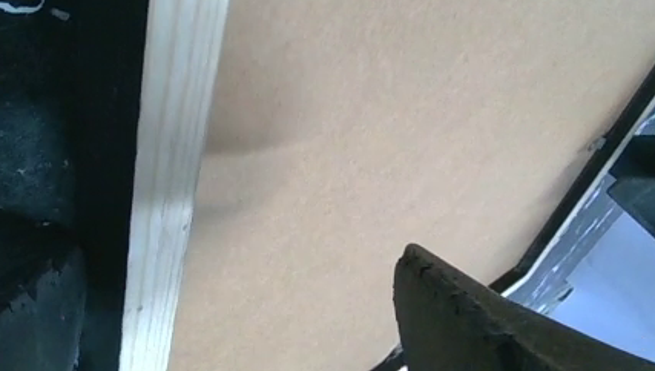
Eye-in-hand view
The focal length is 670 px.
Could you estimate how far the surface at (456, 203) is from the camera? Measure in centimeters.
It's 28.0 centimeters away.

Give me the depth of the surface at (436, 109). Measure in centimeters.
Around 20.5 centimeters.

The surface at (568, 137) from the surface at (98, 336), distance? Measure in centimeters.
approx 25.7 centimeters

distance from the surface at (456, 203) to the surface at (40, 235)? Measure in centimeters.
It comes to 18.5 centimeters.

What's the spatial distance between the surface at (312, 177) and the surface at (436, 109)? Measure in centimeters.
Close to 5.0 centimeters.

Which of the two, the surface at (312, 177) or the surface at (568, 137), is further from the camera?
Looks like the surface at (568, 137).

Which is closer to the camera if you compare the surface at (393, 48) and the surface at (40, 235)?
The surface at (40, 235), by the look of it.

